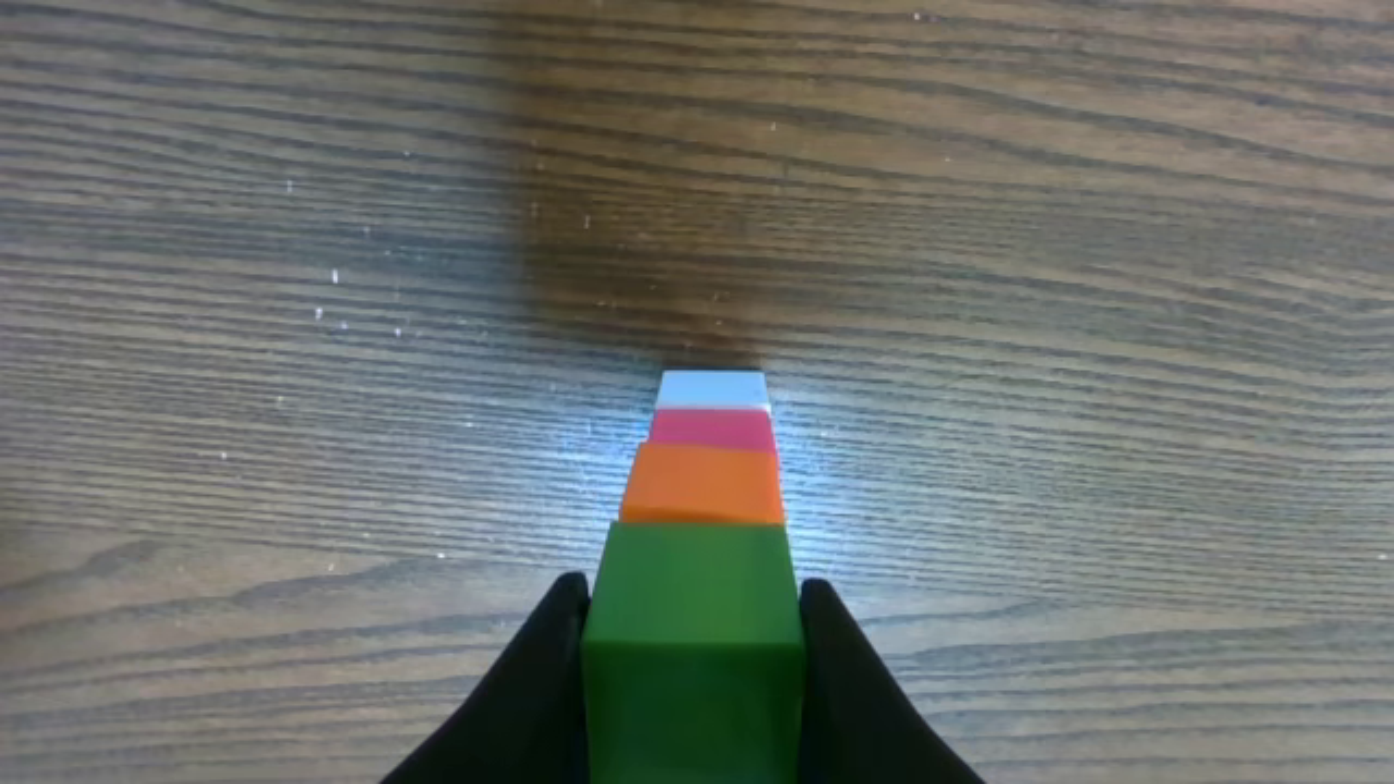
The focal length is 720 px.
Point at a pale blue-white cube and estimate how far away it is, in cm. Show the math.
Location: (715, 390)
Edges: (661, 388), (765, 390)
Size in the image = sqrt((765 - 661)^2 + (390 - 388)^2) = 104 px
Physical size ≈ 2.5 cm
Depth = focal length * physical size / size in the image = 720 * 2.5 / 104 = 17.3 cm
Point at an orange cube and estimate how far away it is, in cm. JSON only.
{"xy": [702, 488], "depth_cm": 11.5}
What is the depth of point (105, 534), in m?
0.20
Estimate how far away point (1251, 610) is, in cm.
20.1
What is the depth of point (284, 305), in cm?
18.0
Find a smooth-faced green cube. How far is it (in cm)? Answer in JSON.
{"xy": [687, 652], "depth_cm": 7.8}
